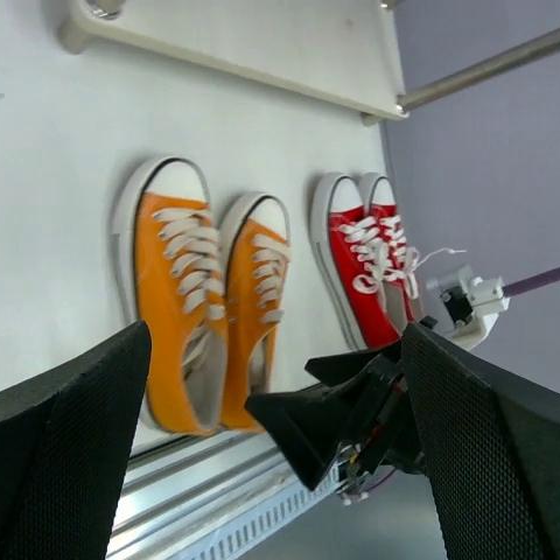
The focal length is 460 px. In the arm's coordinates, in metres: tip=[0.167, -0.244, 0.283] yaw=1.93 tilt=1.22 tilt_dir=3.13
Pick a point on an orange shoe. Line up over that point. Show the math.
Orange shoe: pixel (166, 238)
Where the gripper would land: (16, 355)
Error right in the image ~ 0.093 m
Error up in the image ~ 0.099 m
Image right, in the arm's axes = (cos(yaw), sin(yaw)) = (cos(1.93), sin(1.93)) = (-0.352, 0.936)
Image up, in the arm's axes = (-sin(yaw), cos(yaw)) = (-0.936, -0.352)
Move = error right * image right + error up * image up = 0.093 * (-0.352, 0.936) + 0.099 * (-0.936, -0.352) = (-0.125, 0.052) m
Goal = tip + move = (0.167, -0.244) + (-0.125, 0.052) = (0.042, -0.192) m
Distance to move = sqrt((-0.125)**2 + 0.052**2) = 0.135 m
Lined up to begin with (within 0.02 m)? 0.135 >= 0.02, so no
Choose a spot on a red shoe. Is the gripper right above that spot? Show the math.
Red shoe: pixel (350, 250)
Where the gripper would land: (16, 355)
Error right in the image ~ 0.360 m
Error up in the image ~ 0.140 m
Image right, in the arm's axes = (cos(yaw), sin(yaw)) = (cos(1.93), sin(1.93)) = (-0.352, 0.936)
Image up, in the arm's axes = (-sin(yaw), cos(yaw)) = (-0.936, -0.352)
Move = error right * image right + error up * image up = 0.360 * (-0.352, 0.936) + 0.140 * (-0.936, -0.352) = (-0.258, 0.288) m
Goal = tip + move = (0.167, -0.244) + (-0.258, 0.288) = (-0.091, 0.044) m
Distance to move = sqrt((-0.258)**2 + 0.288**2) = 0.387 m
Lined up (within 0.02 m)? 0.387 >= 0.02, so no
